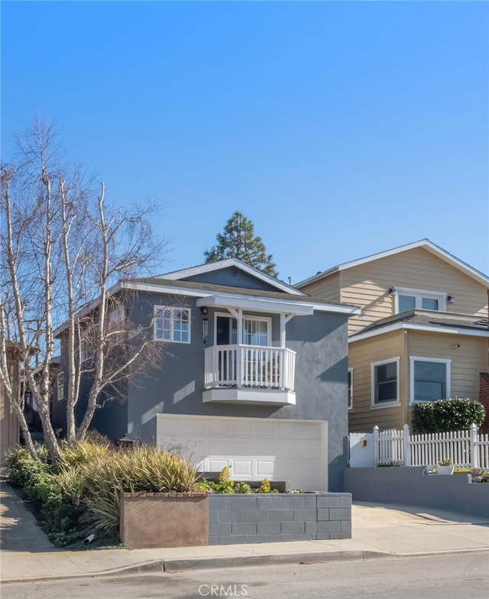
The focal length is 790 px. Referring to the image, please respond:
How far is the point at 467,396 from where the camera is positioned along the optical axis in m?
23.7

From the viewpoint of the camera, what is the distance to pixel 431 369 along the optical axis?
23.3m

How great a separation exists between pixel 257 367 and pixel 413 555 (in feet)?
25.9

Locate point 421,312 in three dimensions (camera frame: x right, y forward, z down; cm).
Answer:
(542, 2431, 39)

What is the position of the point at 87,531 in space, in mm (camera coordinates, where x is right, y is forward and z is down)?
(-2570, 12977, 3795)

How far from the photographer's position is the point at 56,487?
14430mm

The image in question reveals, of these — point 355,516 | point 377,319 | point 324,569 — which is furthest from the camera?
point 377,319

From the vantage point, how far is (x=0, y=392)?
65.7 ft

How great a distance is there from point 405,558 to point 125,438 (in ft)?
24.0

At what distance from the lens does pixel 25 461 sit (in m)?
17.0

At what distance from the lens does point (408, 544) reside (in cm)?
1379

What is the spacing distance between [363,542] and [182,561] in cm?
373

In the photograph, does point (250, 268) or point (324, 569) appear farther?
point (250, 268)

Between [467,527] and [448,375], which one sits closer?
[467,527]

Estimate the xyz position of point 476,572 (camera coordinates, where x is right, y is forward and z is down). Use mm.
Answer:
(3254, 11125, 3832)

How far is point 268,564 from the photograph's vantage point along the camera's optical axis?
39.8 feet

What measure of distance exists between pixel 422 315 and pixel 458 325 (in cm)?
112

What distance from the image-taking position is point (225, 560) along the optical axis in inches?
465

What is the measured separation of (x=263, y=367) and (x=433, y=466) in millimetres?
4799

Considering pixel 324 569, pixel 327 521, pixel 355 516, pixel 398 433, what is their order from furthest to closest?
pixel 398 433
pixel 355 516
pixel 327 521
pixel 324 569

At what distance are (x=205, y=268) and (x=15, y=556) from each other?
10976mm

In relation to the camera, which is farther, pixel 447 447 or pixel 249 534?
pixel 447 447

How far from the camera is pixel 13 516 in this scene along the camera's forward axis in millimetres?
14438
